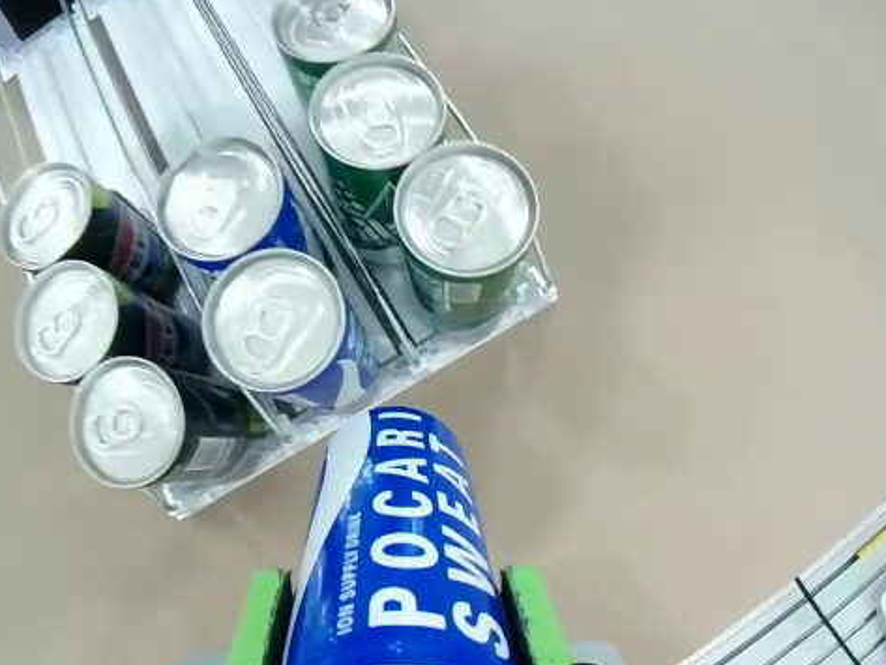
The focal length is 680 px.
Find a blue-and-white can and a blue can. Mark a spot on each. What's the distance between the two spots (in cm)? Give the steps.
Blue-and-white can: at (281, 334), depth: about 23.5 cm
Blue can: at (223, 206), depth: about 24.2 cm
Gap across the image: about 5.5 cm
Depth gap = 24.2 - 23.5 = 0.7 cm
Distance = sqrt(gap across the image^2 + depth gap^2) = sqrt(5.5^2 + 0.7^2) = 5.5 cm
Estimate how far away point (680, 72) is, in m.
0.377
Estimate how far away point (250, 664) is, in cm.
11.1
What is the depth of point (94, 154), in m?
0.398
